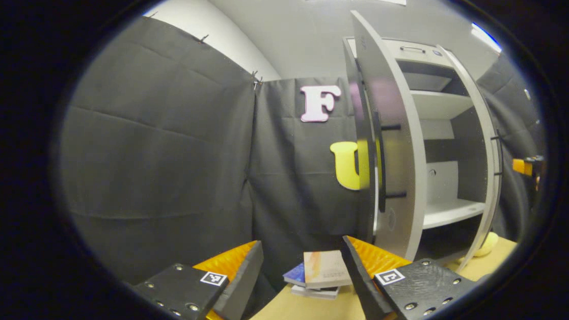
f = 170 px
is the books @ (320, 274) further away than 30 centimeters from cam Yes
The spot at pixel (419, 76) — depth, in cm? 39.0 centimeters
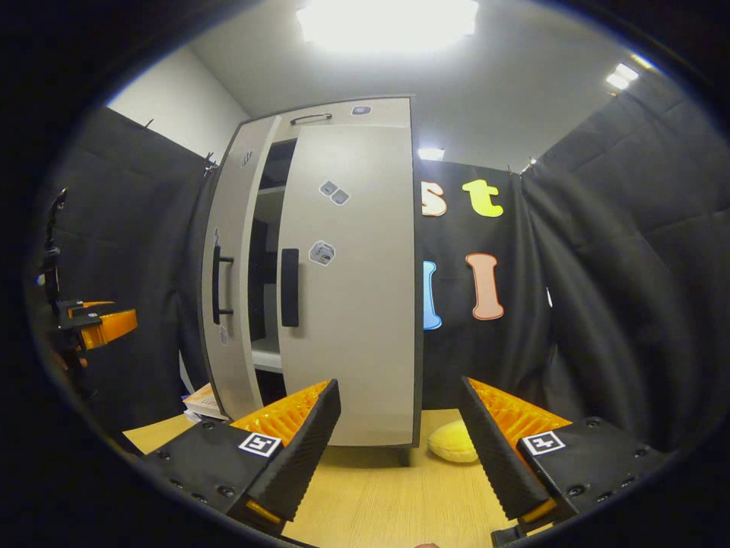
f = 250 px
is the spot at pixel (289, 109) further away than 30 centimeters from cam Yes
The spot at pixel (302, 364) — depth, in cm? 34.9 centimeters
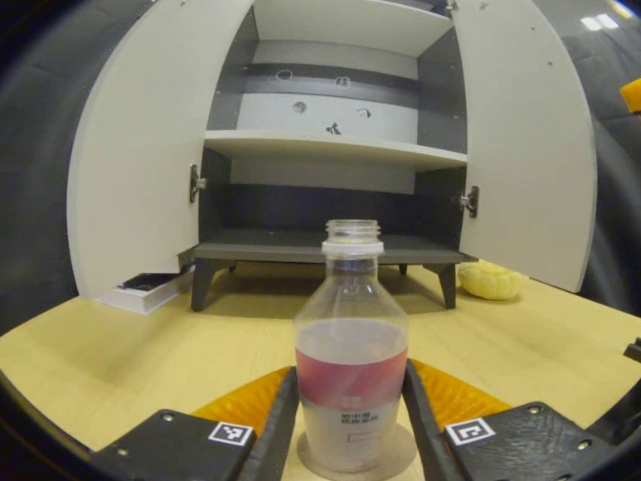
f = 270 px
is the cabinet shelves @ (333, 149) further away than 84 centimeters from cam No
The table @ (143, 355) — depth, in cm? 27.5 centimeters
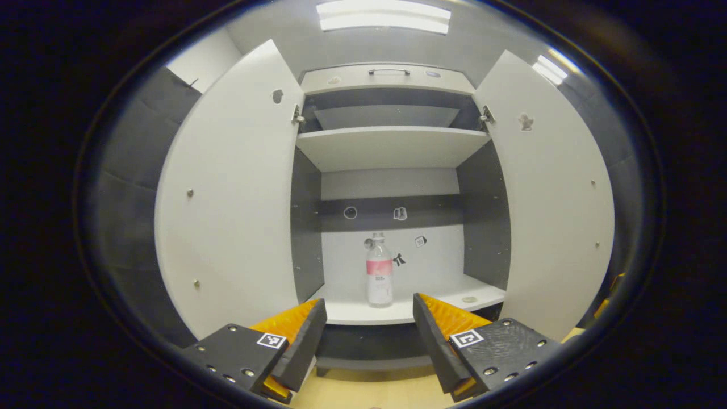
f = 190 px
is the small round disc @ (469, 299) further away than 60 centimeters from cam No
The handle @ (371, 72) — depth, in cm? 37.3 centimeters
